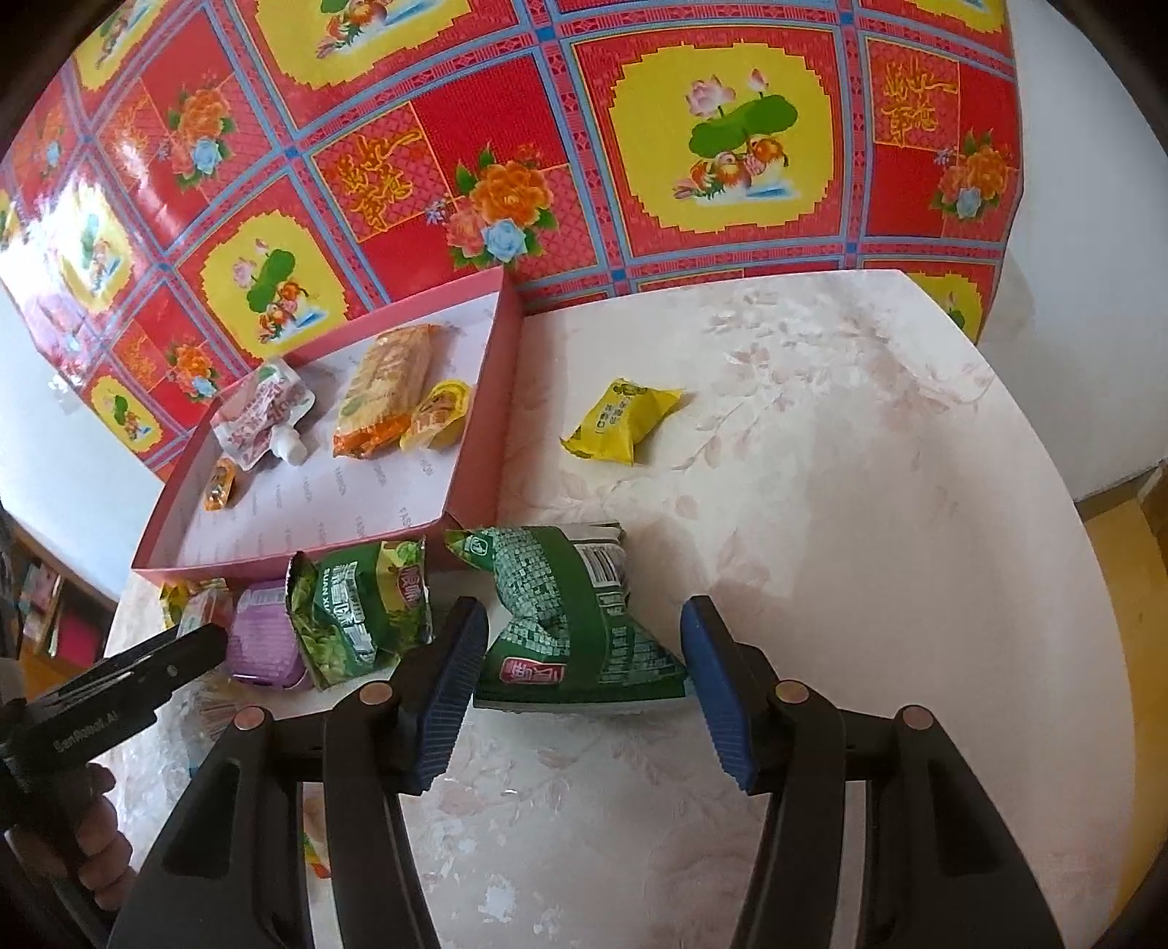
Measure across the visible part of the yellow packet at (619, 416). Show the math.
Physical size ~ 2.3 cm
Endpoints: (599, 399), (645, 439)
Size in pixels = sqrt((645 - 599)**2 + (439 - 399)**2) = 61 px
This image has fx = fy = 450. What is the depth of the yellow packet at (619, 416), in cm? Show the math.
Distance from the camera = focal length * physical size / size in pixels = 450 * 2.3 / 61 = 17.0 cm
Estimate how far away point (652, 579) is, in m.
0.134
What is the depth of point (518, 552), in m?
0.106
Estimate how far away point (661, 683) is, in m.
0.098
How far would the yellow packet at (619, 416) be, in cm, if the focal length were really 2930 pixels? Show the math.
Distance from the camera = focal length * physical size / size in pixels = 2930 * 2.3 / 61 = 110.5 cm
